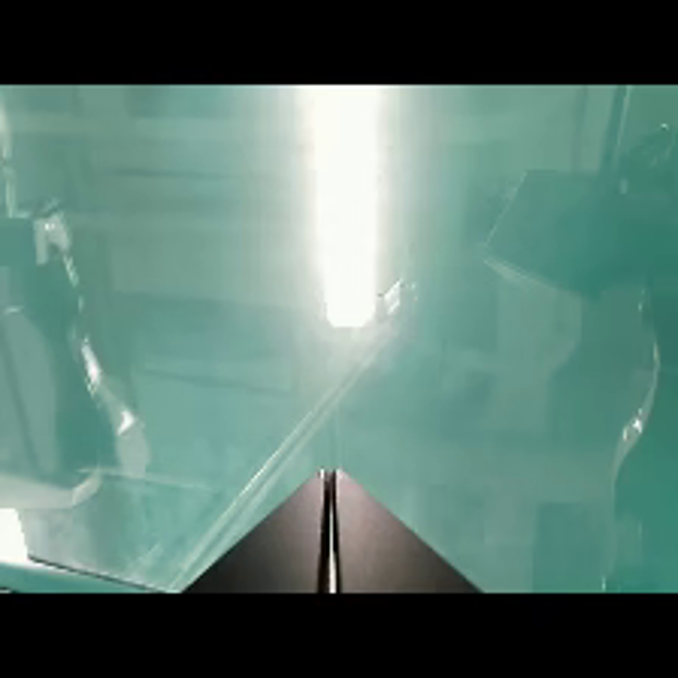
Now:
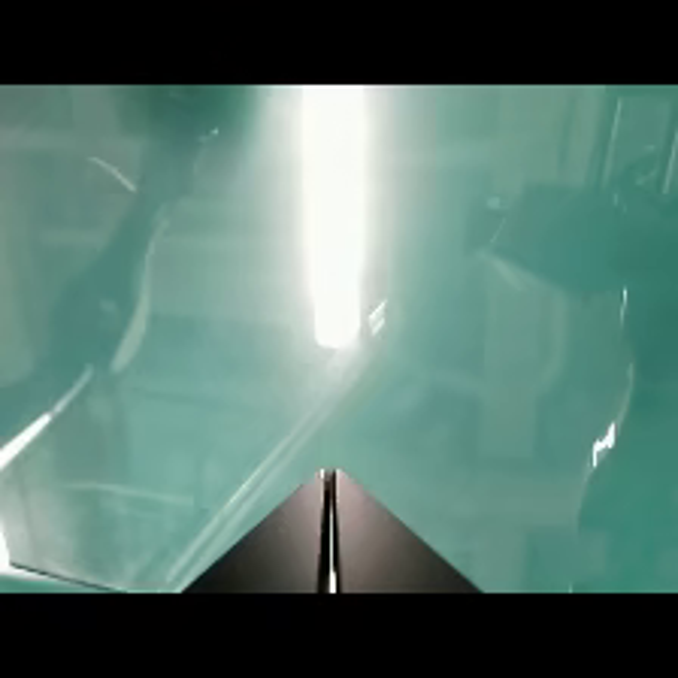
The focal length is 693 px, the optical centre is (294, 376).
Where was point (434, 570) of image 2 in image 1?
on the gripper
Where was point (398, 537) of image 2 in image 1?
on the gripper
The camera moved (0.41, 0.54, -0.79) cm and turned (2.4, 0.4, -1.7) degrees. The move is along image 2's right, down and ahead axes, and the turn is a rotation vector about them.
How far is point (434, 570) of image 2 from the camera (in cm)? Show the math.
In image 1: it moves with the camera, so can't triangulate
Estimated depth ≈ 13.4 cm
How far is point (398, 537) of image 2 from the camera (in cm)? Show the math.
In image 1: it moves with the camera, so can't triangulate
Estimated depth ≈ 15.0 cm
